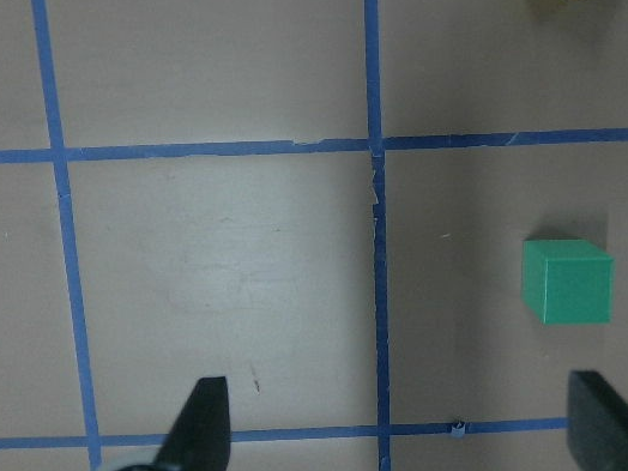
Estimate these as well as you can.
How far left or right should I steer the arm to line up with the green block? [cm] Format: JSON Count right as positive. -> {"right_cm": 14.1}
Give me the depth of the green block. [cm] Format: JSON -> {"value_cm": 39.3}
